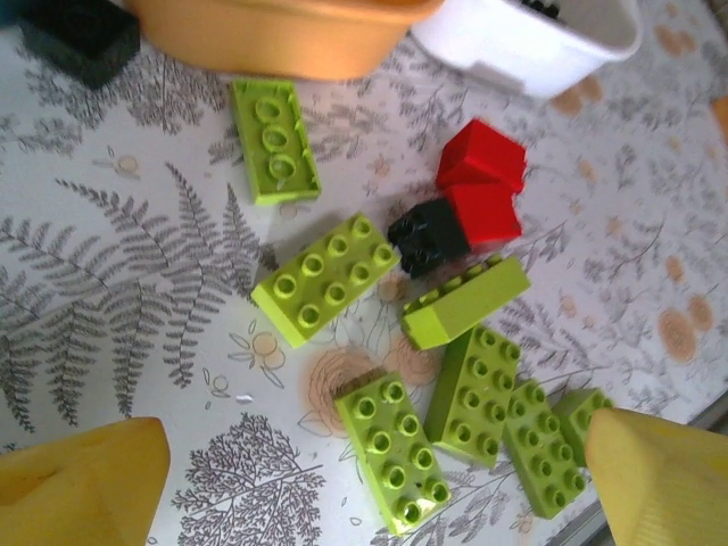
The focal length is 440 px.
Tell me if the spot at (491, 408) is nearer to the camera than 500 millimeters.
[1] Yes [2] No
1
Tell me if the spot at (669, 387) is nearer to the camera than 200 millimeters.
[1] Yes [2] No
2
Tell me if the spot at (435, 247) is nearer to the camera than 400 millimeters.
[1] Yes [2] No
1
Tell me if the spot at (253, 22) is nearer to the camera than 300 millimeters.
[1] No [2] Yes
2
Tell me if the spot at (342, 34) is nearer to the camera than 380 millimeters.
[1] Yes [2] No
1
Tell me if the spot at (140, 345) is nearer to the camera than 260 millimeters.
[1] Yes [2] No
1
